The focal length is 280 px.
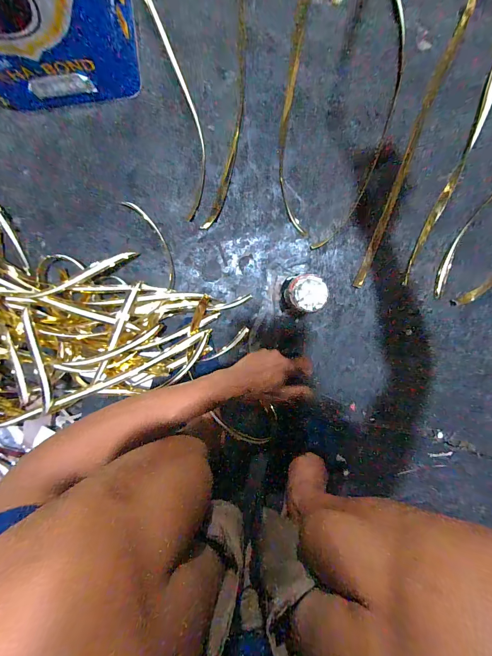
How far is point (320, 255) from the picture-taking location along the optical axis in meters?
0.52

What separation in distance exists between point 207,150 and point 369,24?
32.3 cm

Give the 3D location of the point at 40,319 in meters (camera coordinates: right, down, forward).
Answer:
(-0.354, -0.015, 0.481)

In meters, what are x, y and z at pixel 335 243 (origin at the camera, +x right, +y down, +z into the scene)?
(0.165, -0.157, 0.517)

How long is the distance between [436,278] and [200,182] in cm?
45.7

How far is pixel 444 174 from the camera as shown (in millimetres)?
471

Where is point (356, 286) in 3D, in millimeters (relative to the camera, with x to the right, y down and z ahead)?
(205, -77, 516)

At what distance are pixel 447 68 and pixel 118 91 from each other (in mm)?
536

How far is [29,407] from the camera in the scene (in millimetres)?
520

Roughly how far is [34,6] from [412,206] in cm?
58.9

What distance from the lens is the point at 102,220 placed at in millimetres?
499

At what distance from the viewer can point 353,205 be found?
1.639ft

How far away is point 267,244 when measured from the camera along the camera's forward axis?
1.682ft

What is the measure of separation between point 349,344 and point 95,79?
0.62 metres

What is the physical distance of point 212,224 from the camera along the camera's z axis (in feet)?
1.67

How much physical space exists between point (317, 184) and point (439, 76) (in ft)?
0.82

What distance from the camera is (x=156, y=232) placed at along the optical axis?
1.637 ft

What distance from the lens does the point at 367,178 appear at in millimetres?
484
